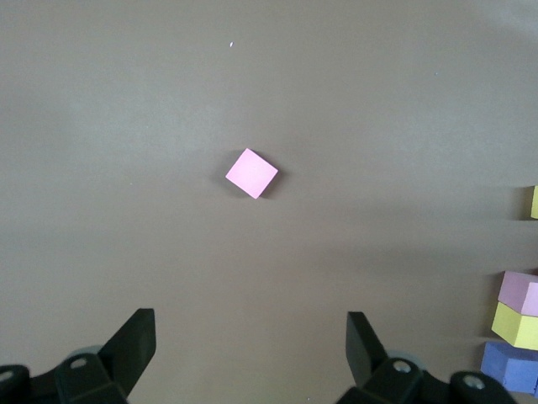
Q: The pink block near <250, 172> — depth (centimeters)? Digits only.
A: 53.4
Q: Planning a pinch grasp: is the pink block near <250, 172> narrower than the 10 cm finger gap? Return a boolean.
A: True
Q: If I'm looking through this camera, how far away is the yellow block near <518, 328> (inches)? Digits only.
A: 22.5
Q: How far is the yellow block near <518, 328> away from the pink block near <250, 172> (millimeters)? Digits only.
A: 544
